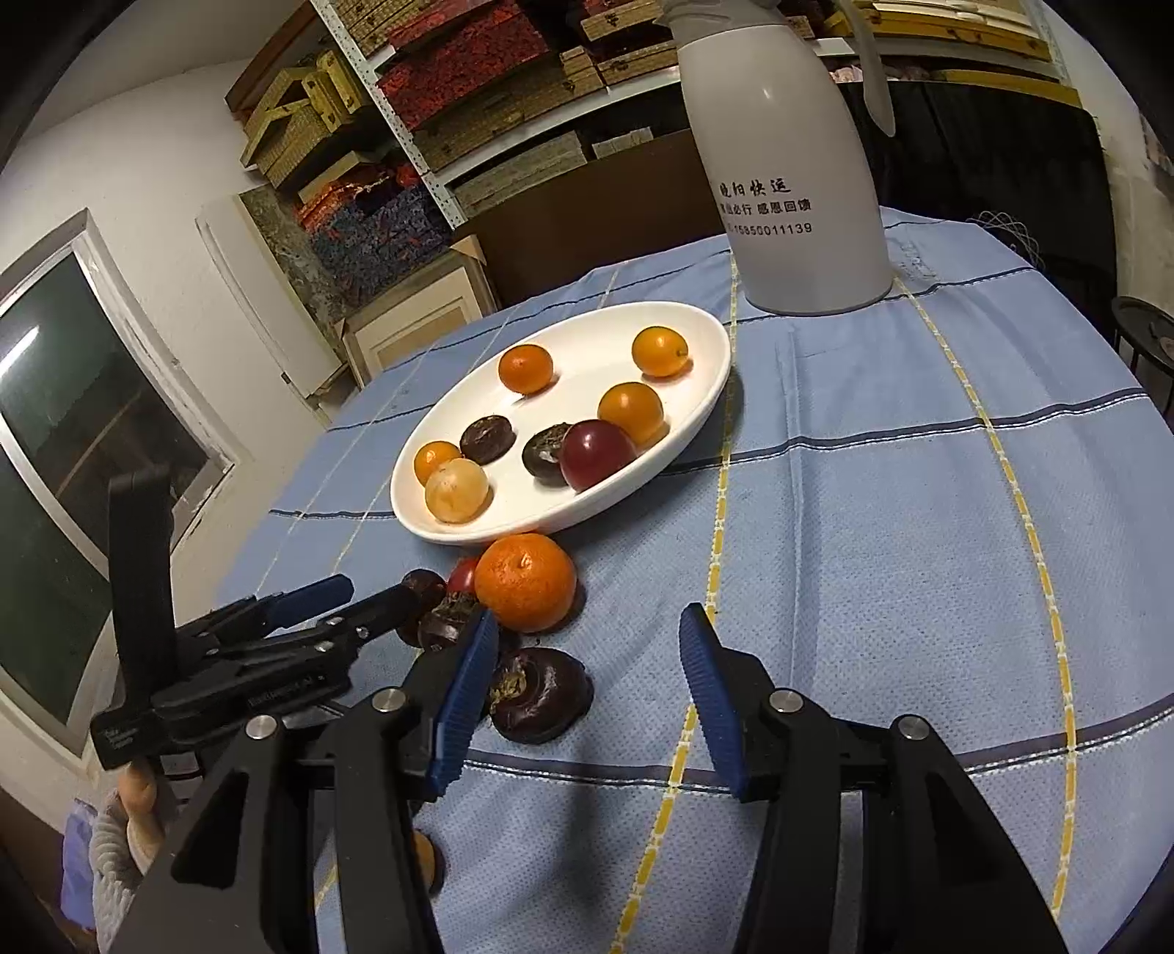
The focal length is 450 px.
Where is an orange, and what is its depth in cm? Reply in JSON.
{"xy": [523, 577], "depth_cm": 19.3}
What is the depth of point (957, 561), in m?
0.14
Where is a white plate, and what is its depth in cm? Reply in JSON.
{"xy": [588, 346], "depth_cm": 38.0}
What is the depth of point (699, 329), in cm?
29.7
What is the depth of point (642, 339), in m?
0.29
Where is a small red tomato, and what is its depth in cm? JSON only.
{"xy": [462, 574], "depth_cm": 22.3}
